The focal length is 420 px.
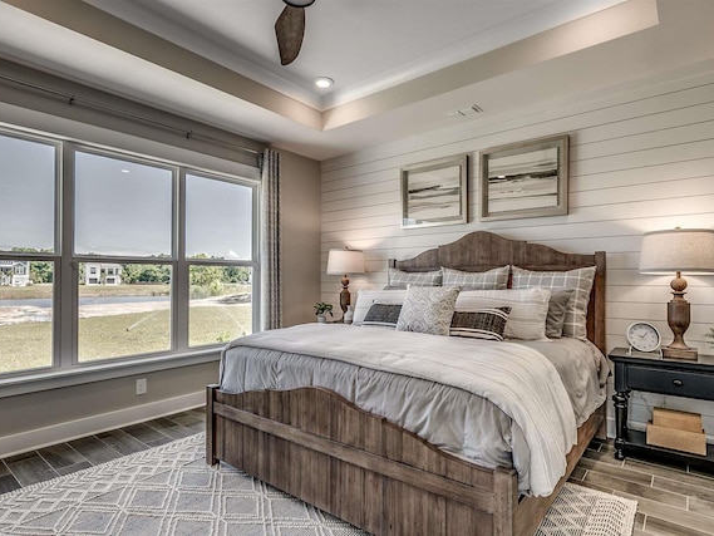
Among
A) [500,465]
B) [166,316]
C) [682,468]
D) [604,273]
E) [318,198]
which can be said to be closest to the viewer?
[500,465]

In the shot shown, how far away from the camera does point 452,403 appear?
1673 mm

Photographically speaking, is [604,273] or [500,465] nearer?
[500,465]

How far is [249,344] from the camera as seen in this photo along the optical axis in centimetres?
257

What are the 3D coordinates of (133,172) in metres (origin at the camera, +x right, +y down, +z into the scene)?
(-1.95, -0.83, 3.68)

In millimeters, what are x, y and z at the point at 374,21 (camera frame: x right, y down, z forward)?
(116, -1640, 2834)

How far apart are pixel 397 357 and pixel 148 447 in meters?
2.10

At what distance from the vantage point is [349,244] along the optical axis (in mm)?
4839

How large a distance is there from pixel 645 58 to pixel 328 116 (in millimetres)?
2496

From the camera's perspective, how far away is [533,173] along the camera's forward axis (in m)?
3.54

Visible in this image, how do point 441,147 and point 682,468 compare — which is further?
point 441,147

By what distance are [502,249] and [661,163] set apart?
1.24 m

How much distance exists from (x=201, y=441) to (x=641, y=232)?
3.53 m

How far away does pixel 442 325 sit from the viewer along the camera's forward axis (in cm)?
277

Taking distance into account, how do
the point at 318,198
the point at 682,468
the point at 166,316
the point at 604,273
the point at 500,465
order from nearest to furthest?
the point at 500,465 < the point at 682,468 < the point at 604,273 < the point at 166,316 < the point at 318,198

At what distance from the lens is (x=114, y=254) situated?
3530 millimetres

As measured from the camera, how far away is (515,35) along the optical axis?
9.45 feet

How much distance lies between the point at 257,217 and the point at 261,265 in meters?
0.58

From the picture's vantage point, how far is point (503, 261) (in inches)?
143

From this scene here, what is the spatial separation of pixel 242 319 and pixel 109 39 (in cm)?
276

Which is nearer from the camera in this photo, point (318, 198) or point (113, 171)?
point (113, 171)

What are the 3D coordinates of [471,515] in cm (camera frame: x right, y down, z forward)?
(42, 92, 159)

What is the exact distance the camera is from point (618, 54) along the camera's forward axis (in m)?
2.69
